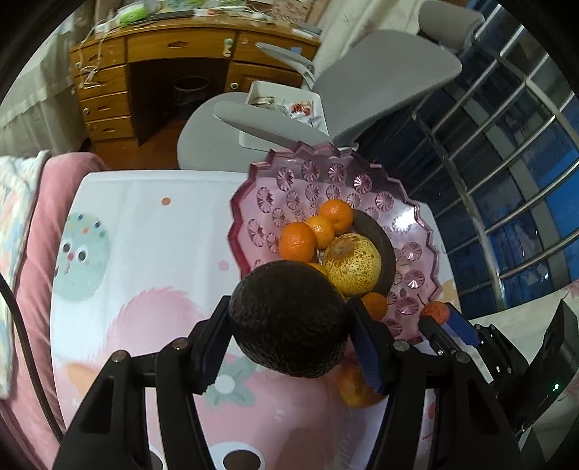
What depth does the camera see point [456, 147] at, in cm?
The depth is 44.0 cm.

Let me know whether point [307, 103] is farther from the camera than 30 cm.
Yep.

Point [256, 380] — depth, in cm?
Point [256, 380] sits about 19.8 cm away.

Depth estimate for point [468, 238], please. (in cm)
About 43.2 cm.

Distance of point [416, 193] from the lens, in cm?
60.9 cm from the camera.

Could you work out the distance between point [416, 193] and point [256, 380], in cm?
Looks like 67.2 cm.

